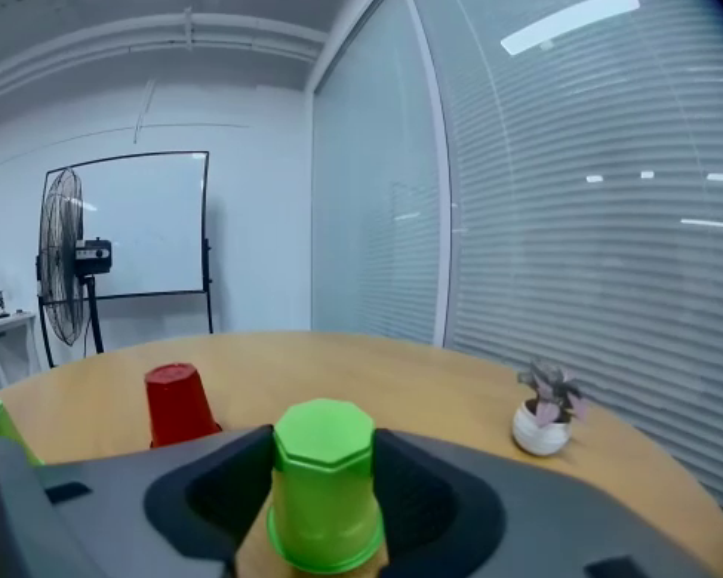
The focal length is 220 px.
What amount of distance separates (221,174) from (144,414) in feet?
5.631

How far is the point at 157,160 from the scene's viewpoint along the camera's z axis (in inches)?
37.42

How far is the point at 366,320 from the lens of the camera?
910 mm

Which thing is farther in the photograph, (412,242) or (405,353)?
(412,242)

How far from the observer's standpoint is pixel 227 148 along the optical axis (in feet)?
4.472

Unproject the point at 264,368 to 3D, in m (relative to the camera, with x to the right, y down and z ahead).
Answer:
(-0.169, 0.138, 0.351)

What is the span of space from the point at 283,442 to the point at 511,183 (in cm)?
58.9

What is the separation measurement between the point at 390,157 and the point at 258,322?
1.303m

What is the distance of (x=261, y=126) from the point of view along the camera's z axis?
146.0 centimetres

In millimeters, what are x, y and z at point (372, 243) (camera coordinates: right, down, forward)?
(45, -176, 876)

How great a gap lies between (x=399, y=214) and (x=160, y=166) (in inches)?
55.92

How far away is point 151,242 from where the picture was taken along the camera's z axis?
97.4 centimetres

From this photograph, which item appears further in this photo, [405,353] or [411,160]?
[411,160]

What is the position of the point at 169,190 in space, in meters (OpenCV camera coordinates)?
(-1.105, -0.633, 1.006)

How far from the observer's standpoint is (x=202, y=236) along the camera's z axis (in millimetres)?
1115

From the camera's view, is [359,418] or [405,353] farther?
[405,353]

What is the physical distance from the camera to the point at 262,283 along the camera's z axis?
1479 millimetres

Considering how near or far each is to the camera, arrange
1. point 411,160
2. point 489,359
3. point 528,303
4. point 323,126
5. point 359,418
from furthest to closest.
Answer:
point 323,126 > point 411,160 > point 489,359 > point 528,303 > point 359,418

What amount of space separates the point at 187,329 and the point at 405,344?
149.7cm

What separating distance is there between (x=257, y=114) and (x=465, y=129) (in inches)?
67.49

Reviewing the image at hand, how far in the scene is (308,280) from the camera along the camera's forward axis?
62.54 inches

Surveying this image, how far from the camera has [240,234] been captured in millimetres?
1418

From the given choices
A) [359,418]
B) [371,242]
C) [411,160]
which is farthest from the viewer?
[371,242]
